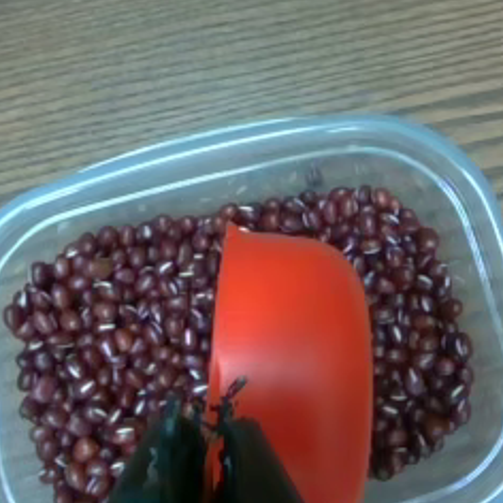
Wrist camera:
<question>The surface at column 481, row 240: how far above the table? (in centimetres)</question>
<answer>6.8 centimetres</answer>
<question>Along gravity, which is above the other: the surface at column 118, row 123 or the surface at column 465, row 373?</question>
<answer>the surface at column 465, row 373</answer>
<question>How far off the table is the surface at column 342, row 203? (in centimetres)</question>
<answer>4.0 centimetres</answer>
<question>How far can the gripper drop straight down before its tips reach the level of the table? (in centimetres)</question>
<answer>16.0 centimetres</answer>
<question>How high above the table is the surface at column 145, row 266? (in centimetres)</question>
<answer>4.3 centimetres</answer>
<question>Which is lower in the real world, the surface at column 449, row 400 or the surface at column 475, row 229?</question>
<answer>the surface at column 449, row 400</answer>
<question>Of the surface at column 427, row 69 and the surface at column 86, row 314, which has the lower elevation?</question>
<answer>the surface at column 427, row 69</answer>
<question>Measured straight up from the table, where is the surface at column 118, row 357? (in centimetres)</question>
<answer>4.6 centimetres</answer>
